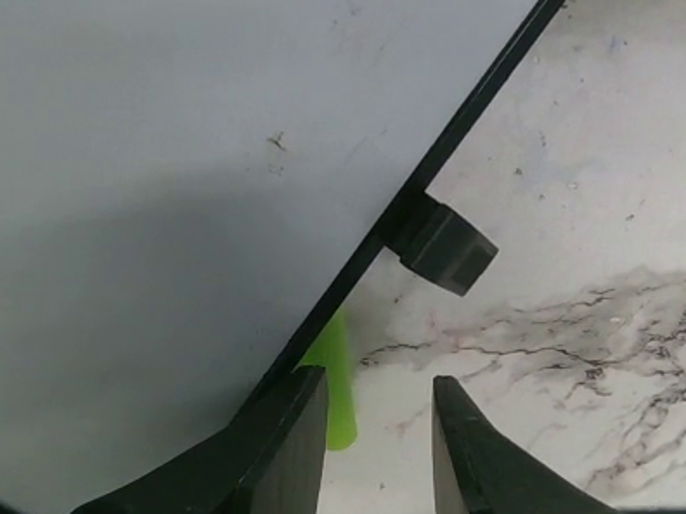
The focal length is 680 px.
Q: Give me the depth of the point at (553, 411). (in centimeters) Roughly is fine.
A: About 20 centimetres.
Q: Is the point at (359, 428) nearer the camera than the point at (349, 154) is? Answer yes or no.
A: No.
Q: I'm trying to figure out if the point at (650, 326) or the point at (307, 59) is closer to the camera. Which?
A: The point at (307, 59).
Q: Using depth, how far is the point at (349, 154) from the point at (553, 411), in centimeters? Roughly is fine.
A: About 10 centimetres.
